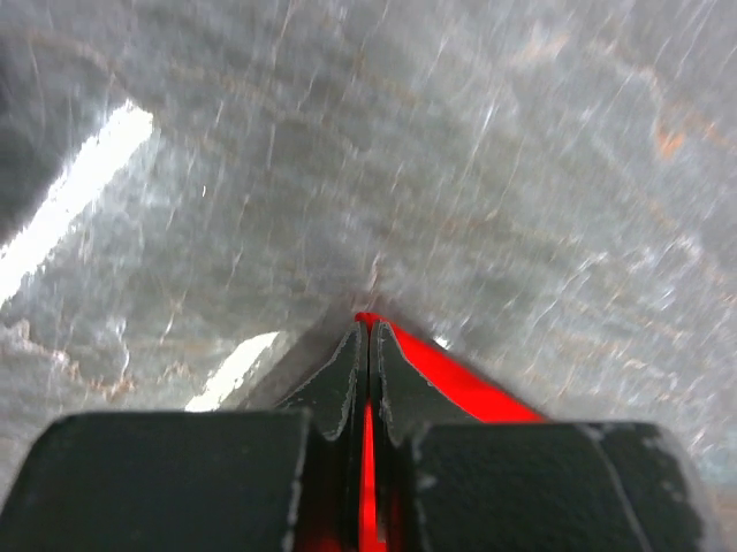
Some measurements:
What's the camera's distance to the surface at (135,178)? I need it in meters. 0.129 meters
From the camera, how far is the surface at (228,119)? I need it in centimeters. 13.2 centimeters
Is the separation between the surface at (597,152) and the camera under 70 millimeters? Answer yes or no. no
